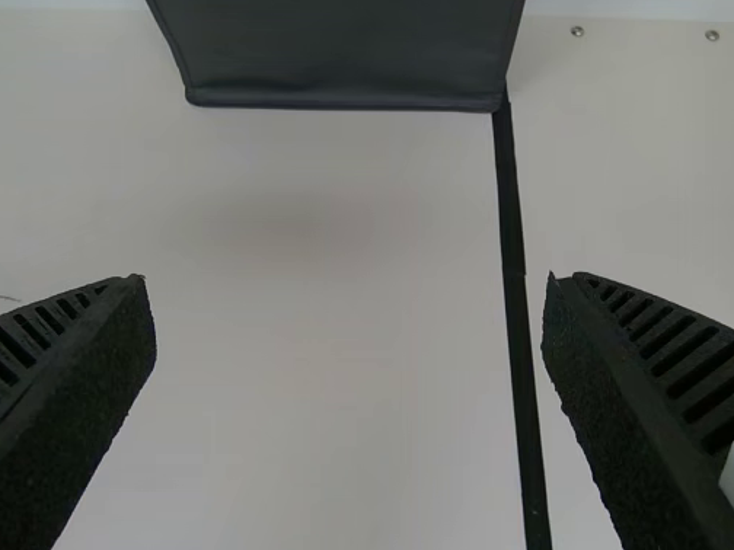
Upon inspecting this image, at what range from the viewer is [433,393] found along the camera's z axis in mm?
431

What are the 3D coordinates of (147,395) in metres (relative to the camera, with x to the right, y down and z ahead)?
(-0.163, 0.089, 0.435)

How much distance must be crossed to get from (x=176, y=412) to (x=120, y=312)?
1.164 ft

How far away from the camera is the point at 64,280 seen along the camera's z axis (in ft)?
1.560

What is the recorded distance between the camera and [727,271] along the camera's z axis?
0.462 meters

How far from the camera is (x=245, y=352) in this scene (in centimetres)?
44.7

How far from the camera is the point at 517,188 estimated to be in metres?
0.497

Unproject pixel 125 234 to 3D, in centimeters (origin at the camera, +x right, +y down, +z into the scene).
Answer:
(-20.3, -3.4, 48.9)

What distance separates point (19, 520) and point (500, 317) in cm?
40.7

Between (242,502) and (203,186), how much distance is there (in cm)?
26.2

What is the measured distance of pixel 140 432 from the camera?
425 millimetres

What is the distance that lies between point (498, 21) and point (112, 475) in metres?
0.450

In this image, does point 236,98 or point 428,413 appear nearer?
point 428,413

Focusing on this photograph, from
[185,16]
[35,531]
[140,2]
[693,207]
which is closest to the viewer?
[35,531]

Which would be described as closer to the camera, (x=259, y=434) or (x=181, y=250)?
(x=259, y=434)

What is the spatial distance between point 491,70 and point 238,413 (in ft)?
1.166

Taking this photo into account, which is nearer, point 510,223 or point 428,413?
point 428,413

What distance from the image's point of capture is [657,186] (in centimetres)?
49.5

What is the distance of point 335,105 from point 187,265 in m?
0.198

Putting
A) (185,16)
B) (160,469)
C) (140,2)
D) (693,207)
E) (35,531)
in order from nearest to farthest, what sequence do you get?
(35,531), (160,469), (185,16), (693,207), (140,2)

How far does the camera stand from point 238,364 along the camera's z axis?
443 mm

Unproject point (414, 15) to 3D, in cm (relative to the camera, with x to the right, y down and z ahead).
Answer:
(3.7, -20.6, 44.3)

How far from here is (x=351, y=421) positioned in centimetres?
42.5
